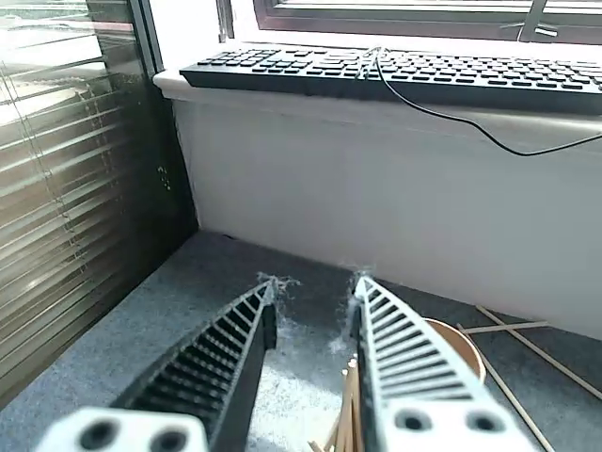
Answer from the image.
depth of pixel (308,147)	535mm
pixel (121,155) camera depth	569mm
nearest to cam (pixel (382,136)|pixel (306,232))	pixel (382,136)
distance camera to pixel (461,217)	497mm
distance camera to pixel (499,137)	398mm
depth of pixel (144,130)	586mm
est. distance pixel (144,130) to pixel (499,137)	444mm
